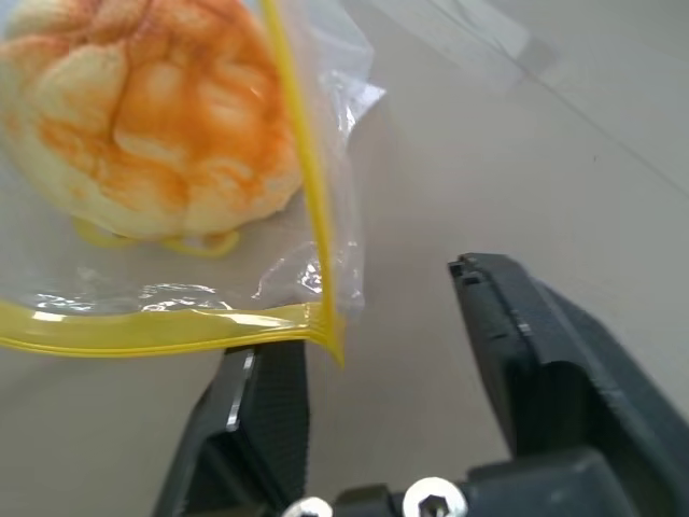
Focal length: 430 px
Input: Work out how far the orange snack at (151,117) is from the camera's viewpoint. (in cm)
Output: 9.8
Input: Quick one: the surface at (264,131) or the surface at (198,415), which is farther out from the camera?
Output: surface at (264,131)
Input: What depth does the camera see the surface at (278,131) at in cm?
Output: 11.2
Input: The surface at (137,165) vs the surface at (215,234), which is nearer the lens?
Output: surface at (137,165)
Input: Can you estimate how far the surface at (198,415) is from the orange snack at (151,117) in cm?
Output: 6.9
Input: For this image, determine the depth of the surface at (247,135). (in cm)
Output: 10.7
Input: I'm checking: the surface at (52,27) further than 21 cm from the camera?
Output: No
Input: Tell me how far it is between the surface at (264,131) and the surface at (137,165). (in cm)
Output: 3.2
